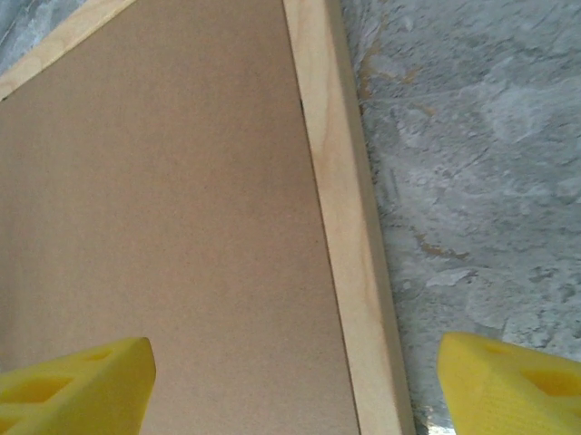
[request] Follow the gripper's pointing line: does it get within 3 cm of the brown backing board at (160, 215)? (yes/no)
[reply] No.
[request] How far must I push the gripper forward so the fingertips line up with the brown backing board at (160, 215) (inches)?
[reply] 3.6
